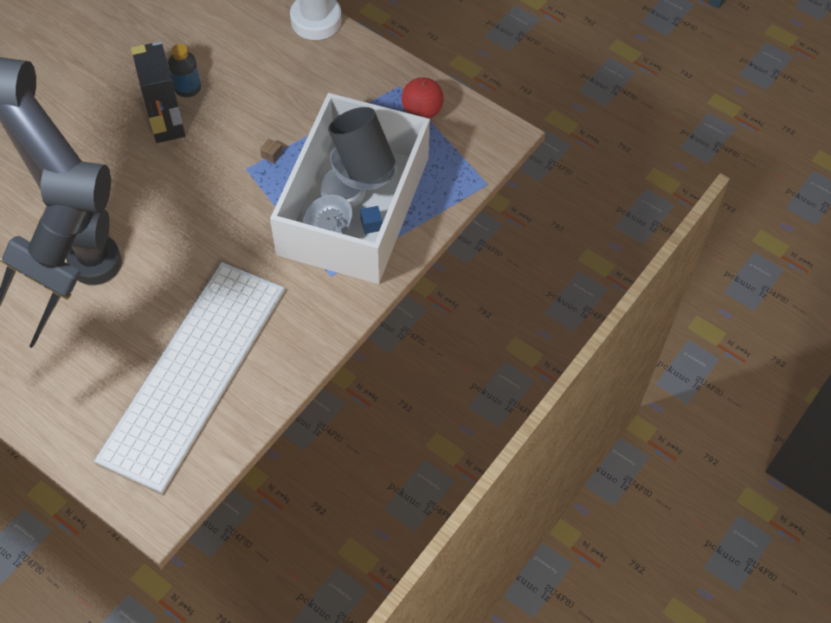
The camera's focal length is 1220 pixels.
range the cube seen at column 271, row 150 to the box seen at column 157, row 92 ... 0.8ft
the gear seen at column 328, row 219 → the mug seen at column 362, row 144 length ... 0.6ft
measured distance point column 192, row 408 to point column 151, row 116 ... 1.9ft
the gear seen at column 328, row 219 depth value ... 7.4ft
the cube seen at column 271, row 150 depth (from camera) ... 7.7ft
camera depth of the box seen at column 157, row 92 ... 7.4ft
